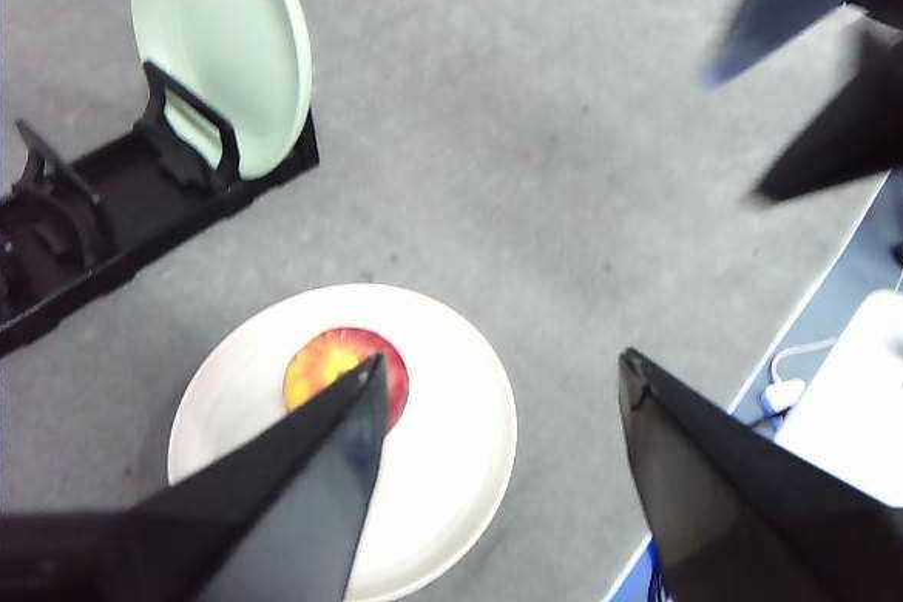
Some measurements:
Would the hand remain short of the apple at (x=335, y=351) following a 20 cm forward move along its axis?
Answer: yes
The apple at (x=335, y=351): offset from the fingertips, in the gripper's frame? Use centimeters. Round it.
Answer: left 10 cm, down 15 cm, forward 27 cm
